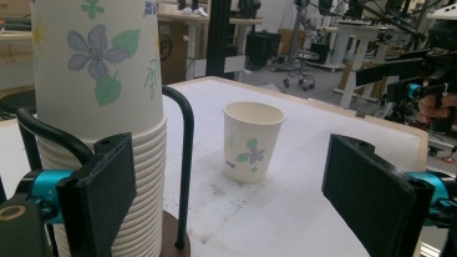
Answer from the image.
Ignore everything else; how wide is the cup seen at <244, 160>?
2.2 inches
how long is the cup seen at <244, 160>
3.9 inches
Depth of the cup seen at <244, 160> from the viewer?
11.9 inches
